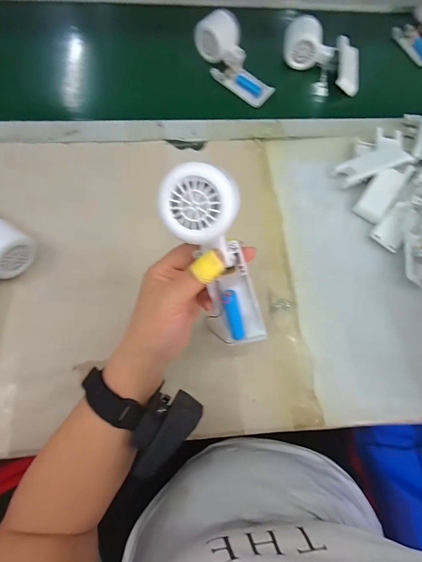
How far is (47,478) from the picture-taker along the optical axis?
243mm

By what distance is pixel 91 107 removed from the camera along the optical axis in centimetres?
148.4

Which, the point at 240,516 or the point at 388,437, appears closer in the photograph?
the point at 240,516

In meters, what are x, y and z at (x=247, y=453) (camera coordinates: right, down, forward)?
(0.047, 0.223, 0.378)

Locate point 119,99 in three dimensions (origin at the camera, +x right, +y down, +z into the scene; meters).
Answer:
(-0.444, -0.878, 1.409)

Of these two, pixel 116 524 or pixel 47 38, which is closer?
pixel 116 524

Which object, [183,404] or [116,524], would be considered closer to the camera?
[183,404]

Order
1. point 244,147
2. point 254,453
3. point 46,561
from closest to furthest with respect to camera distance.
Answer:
point 46,561
point 254,453
point 244,147

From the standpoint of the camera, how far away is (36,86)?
115.2 cm

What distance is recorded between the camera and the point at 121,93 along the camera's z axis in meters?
1.39

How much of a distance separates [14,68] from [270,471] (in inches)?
55.75

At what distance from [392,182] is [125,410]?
43.5cm

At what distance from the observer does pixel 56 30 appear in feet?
3.57

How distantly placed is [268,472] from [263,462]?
12 mm

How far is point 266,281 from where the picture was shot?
37.8 centimetres

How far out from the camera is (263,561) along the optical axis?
0.22m

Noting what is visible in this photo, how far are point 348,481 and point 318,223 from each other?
361 mm

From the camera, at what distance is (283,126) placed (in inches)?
18.14

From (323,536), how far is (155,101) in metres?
1.59

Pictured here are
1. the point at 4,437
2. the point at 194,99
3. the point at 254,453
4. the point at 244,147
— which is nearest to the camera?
the point at 4,437

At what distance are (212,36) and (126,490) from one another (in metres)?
0.70

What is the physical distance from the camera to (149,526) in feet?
1.16

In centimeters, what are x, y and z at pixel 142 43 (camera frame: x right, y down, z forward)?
(-28.8, -99.2, 121.8)
